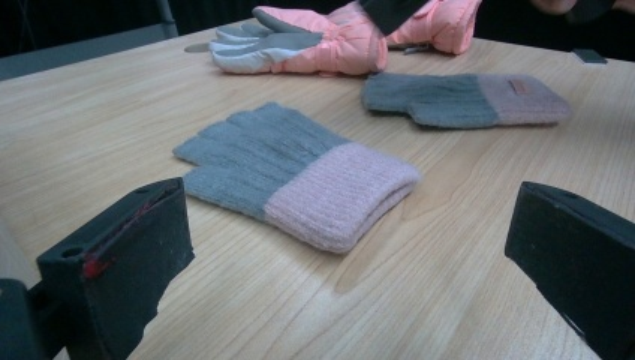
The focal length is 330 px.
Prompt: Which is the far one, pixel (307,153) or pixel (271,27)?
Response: pixel (271,27)

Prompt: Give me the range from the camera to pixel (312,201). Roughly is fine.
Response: 17 cm

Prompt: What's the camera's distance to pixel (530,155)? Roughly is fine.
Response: 22 cm

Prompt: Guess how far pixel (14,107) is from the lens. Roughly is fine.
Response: 32 cm

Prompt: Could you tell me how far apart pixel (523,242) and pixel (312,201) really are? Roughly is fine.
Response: 10 cm

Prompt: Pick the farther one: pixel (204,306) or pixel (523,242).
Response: pixel (204,306)

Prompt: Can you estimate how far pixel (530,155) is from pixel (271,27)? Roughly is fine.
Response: 30 cm

